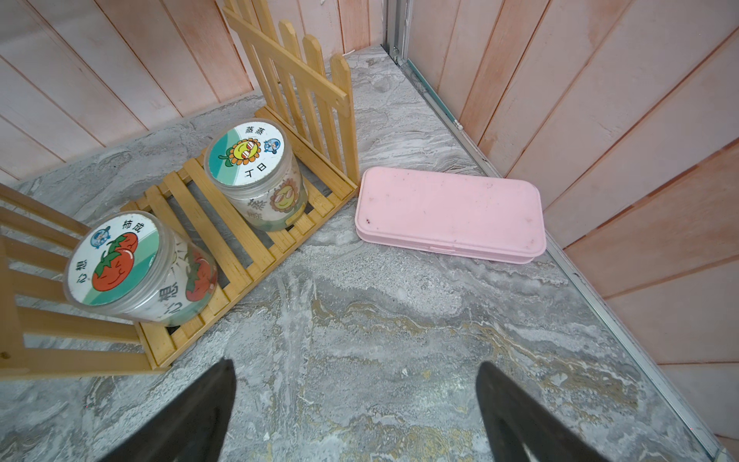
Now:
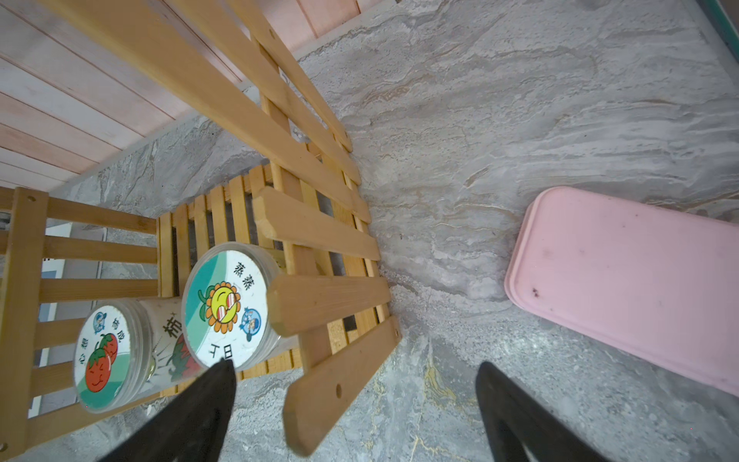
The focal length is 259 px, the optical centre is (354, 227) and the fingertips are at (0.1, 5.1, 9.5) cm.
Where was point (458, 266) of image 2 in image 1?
[328, 227]
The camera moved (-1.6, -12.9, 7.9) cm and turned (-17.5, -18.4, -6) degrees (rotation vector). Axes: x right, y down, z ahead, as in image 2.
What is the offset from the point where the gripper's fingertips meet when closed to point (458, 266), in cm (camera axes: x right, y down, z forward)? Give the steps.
Match in image 1: (328, 227)
Lens distortion: small
Corrected for the turn = (328, 227) rotated by (17.5, 18.4, 6) degrees = (418, 146)
Parallax in y = 146 - 266 = -120 px
Pixels from centre = 146 - 227 = -81 px
Depth = (focal length * move down - pixels from centre * move ahead) / parallax = (259 * (-12.9) - (-81) * 7.9) / (-120) = (-3341.1 - (-639.9)) / (-120) = -2701.2 / (-120) = 22.5 cm
Right of the camera: about 9.0 cm
Down from the camera: about 3.1 cm
Offset = (right, down, depth) - fingertips = (9.0, 3.1, 22.5) - (0.1, 5.1, 9.5) = (8.9, -2.0, 13.0) cm
Would the fingertips close on that exact spot? no
